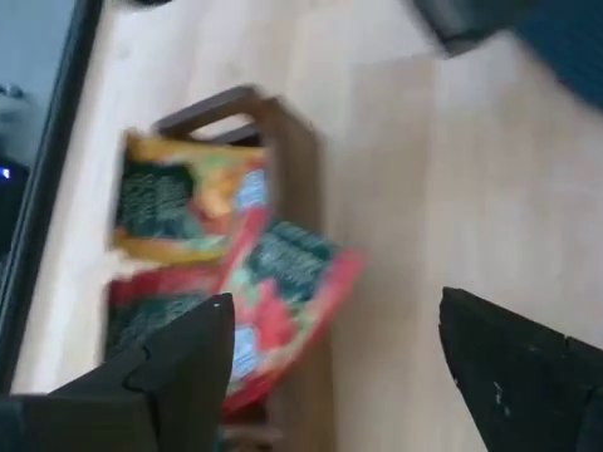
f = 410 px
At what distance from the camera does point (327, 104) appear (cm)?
24.8 cm

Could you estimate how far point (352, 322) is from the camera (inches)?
8.2 in

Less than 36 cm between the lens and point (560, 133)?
yes

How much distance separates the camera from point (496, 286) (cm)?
17.9 cm

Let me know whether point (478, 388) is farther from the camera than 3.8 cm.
yes

